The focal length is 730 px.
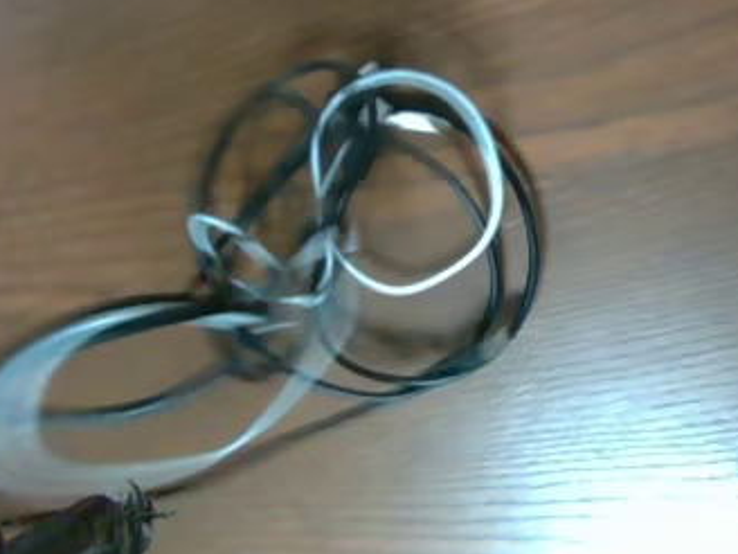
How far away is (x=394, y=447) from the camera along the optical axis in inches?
15.19

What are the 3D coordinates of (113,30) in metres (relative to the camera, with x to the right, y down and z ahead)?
(-0.137, -0.135, 0.427)

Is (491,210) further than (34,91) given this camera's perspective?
No

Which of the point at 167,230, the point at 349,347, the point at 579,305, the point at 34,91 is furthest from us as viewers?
the point at 34,91

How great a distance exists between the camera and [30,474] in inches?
20.57

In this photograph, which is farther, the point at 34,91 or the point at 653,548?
the point at 34,91

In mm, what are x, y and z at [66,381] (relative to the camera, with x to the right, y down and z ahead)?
(-188, 66, 491)

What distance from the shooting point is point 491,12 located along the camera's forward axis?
32.6 cm

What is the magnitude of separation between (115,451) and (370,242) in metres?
0.229

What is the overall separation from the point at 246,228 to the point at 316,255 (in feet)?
0.147

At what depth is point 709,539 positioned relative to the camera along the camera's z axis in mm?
314

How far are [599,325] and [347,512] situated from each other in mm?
179

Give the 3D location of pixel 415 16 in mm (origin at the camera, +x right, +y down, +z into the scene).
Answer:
(23, -121, 343)

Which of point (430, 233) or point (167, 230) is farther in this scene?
point (167, 230)

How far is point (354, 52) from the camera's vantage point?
1.182ft

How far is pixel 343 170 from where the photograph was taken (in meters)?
0.371

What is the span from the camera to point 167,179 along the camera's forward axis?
426 millimetres

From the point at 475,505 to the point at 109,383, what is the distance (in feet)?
0.795

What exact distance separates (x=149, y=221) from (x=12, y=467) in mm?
218

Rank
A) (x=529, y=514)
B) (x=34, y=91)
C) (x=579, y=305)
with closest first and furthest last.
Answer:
(x=579, y=305) → (x=529, y=514) → (x=34, y=91)

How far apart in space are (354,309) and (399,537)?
12.6cm

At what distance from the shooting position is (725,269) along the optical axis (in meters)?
0.294

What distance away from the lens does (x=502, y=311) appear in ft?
1.133
